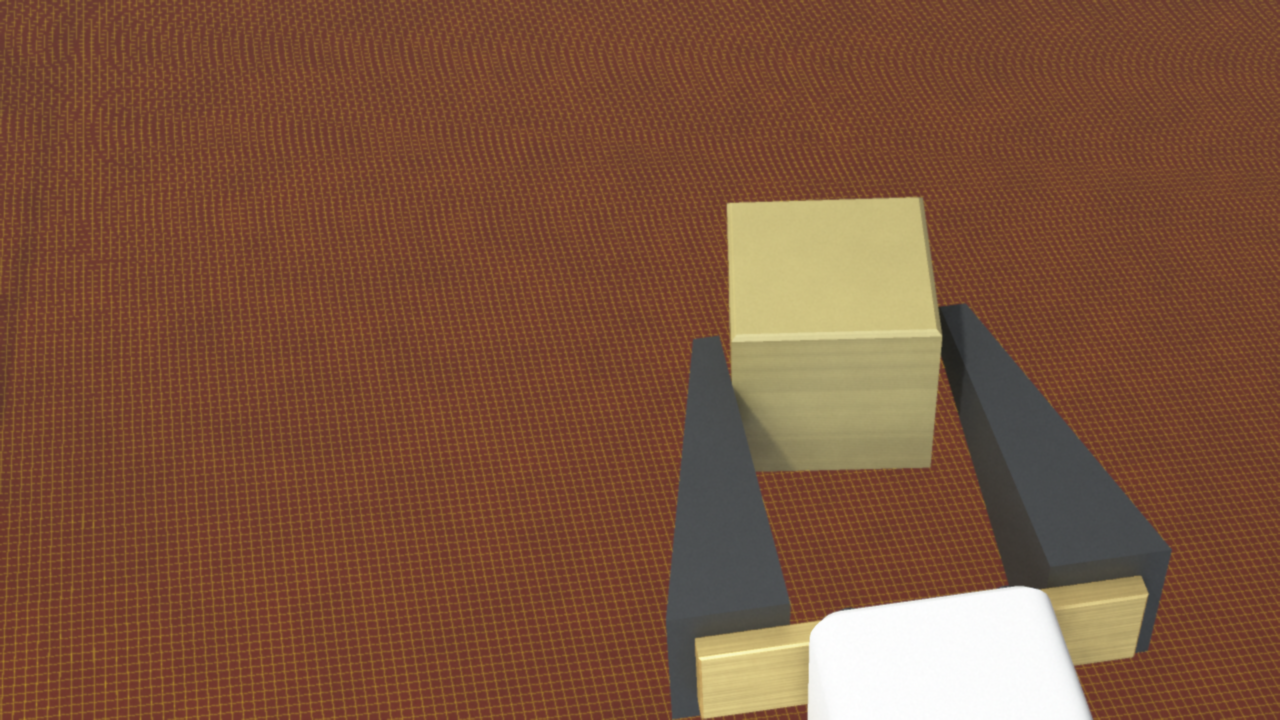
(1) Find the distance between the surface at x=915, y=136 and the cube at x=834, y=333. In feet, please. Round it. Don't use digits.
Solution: Six feet.
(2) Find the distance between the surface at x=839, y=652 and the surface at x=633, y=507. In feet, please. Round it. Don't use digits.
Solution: Five feet.
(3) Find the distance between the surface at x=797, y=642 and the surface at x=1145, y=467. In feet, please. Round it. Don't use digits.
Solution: Five feet.
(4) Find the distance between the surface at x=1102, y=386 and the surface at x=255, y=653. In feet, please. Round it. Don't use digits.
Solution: Three feet.
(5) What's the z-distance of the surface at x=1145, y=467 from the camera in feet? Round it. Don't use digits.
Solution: Six feet.
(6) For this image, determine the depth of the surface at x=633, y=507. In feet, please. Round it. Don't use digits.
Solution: Six feet.
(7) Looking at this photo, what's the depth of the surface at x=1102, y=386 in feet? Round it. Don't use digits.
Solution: Six feet.
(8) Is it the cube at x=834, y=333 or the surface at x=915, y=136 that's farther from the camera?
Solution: The surface at x=915, y=136.
